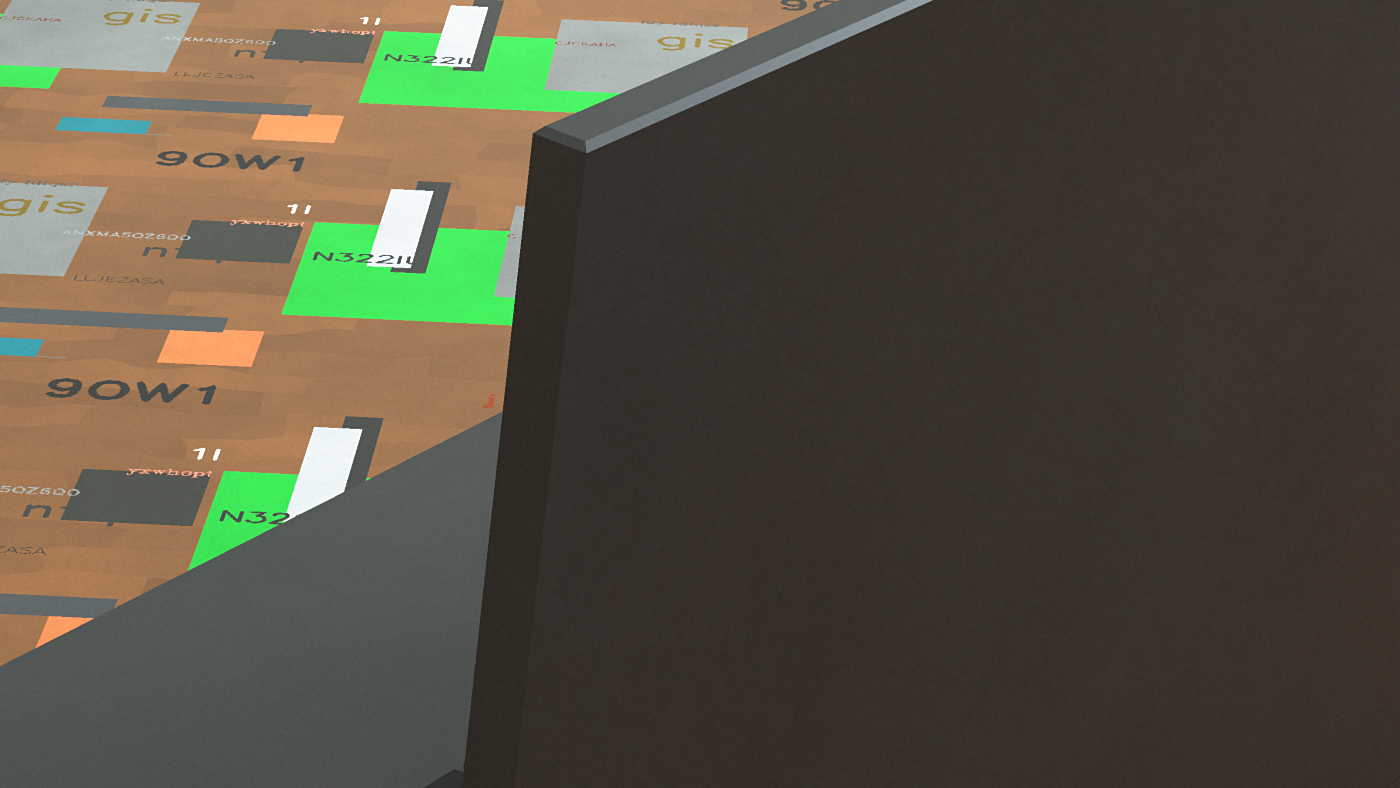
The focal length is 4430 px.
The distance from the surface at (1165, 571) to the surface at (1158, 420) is 3.5 cm.
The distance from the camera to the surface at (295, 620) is 91.0 cm.
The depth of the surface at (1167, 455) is 71.4 cm.
